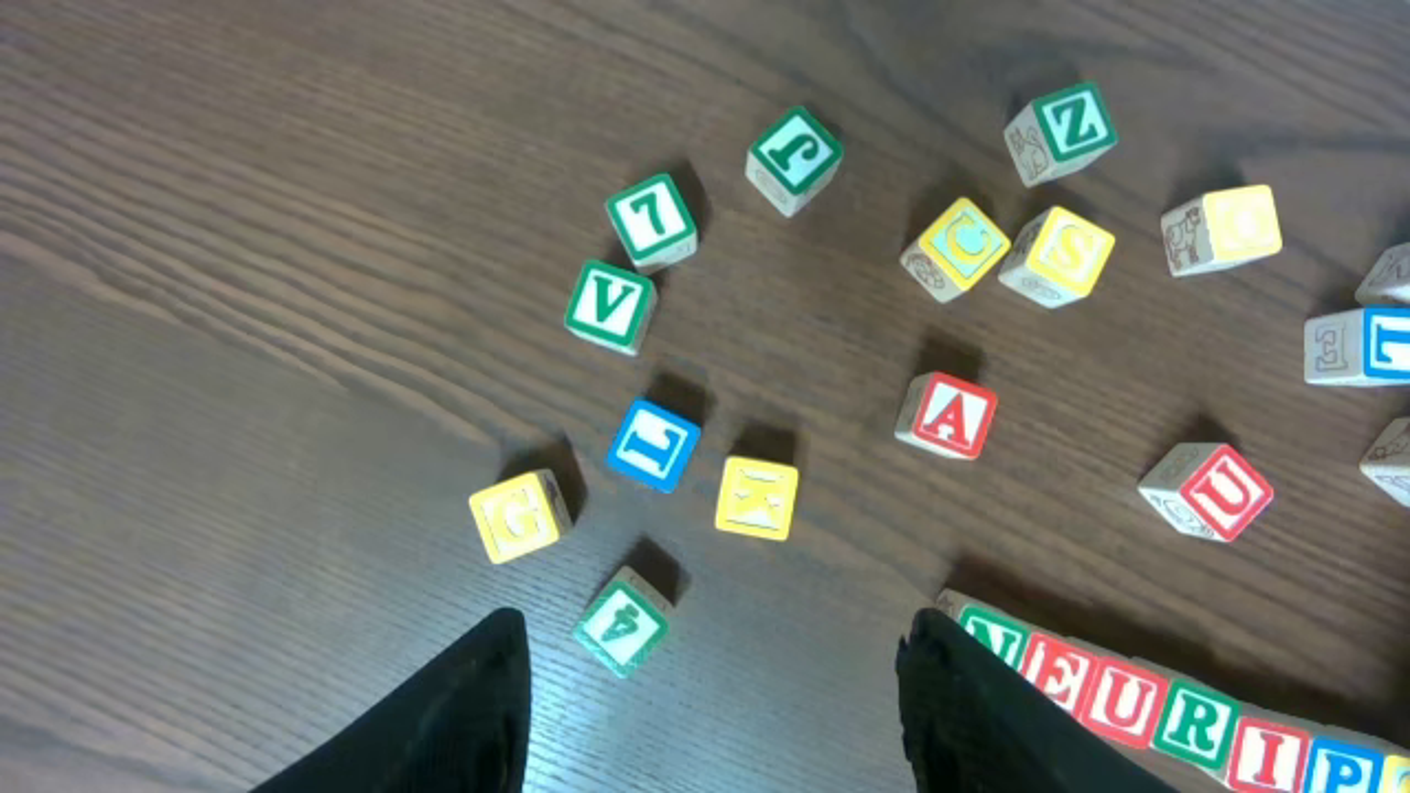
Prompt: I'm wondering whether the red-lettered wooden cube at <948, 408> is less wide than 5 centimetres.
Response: Yes

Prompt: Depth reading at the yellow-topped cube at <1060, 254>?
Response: 29.9 centimetres

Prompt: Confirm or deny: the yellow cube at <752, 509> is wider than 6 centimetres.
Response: No

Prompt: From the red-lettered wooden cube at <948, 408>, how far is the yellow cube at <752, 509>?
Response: 9.1 centimetres

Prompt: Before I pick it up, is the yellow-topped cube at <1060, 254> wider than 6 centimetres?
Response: No

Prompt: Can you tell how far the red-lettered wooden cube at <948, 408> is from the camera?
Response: 29.6 centimetres

